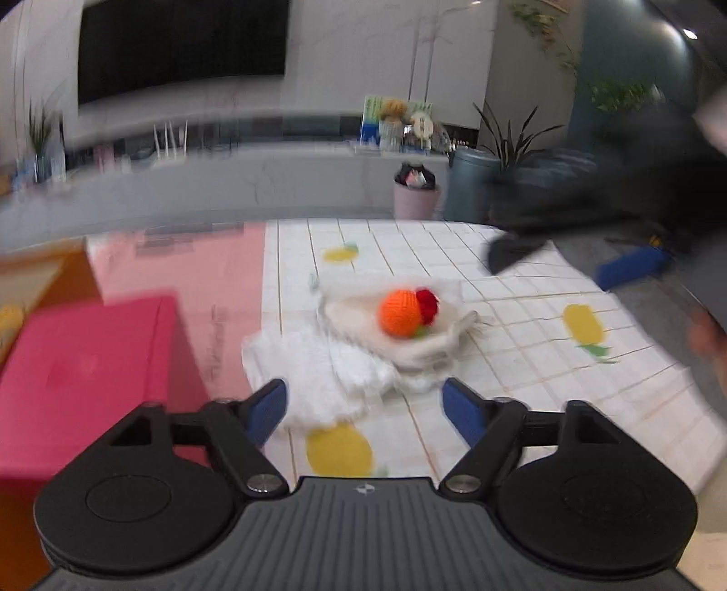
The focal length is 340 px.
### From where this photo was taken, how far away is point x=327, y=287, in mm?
344 millimetres

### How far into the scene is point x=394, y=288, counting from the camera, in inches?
12.6 inches

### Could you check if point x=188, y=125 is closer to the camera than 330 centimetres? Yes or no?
yes

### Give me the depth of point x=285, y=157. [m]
1.476 metres

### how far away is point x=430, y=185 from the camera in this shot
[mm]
1371 millimetres

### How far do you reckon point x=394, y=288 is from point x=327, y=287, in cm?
7.0 centimetres

